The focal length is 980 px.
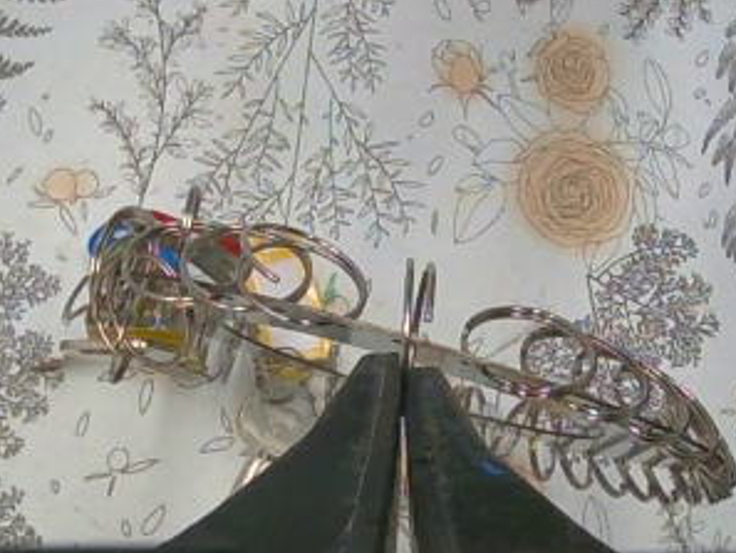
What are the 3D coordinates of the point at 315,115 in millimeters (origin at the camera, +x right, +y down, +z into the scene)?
(-17, -52, 316)

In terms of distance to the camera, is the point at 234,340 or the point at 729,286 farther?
the point at 729,286

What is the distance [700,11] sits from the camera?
33.7cm

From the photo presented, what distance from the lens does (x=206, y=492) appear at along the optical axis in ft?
0.97

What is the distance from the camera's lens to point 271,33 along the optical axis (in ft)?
1.05

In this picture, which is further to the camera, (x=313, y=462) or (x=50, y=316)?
(x=50, y=316)

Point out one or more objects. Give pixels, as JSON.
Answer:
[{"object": "keyring", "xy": [593, 383]}]

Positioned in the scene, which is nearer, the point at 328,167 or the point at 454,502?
the point at 454,502

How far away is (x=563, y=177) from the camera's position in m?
0.32

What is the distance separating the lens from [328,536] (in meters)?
0.08

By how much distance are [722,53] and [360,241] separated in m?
0.15

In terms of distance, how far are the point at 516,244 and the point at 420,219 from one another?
0.108 ft

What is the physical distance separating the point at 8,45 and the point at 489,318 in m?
0.17

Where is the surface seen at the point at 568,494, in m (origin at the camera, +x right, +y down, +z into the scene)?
(0.064, 0.069, 0.306)

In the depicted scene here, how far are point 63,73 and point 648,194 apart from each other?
0.20 m

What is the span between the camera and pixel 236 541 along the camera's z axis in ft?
0.26

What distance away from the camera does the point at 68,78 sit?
310mm

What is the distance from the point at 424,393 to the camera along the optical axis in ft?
0.41
